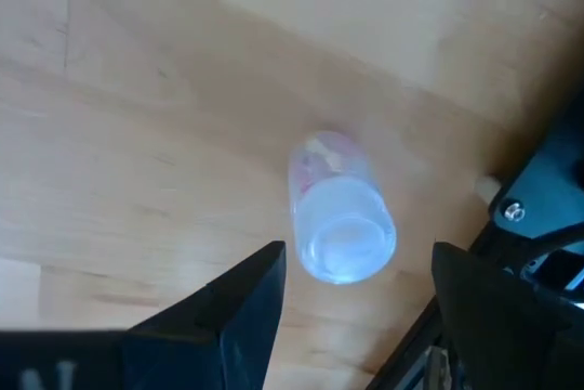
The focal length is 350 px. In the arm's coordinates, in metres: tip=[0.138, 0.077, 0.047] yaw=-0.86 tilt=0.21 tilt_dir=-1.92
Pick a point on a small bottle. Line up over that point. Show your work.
Small bottle: at (337, 209)
Spot straight below the gripper: (367, 250)
Gap right in the image ≈ -0.009 m
Gap up in the image ≈ 0.013 m
Image right, in the arm's axes = (cos(yaw), sin(yaw)) = (cos(-0.86), sin(-0.86)) = (0.652, -0.758)
Image up, in the arm's axes = (-sin(yaw), cos(yaw)) = (0.758, 0.652)
Move = gap right × image right + gap up × image up = -0.009 × (0.652, -0.758) + 0.013 × (0.758, 0.652) = (0.004, 0.015) m
New position = tip + move = (0.138, 0.077) + (0.004, 0.015) = (0.142, 0.092) m
Length of the move = √(0.004² + 0.015²) = 0.016 m
Already lined up (within 0.02 m)? 0.016 < 0.02, so yes
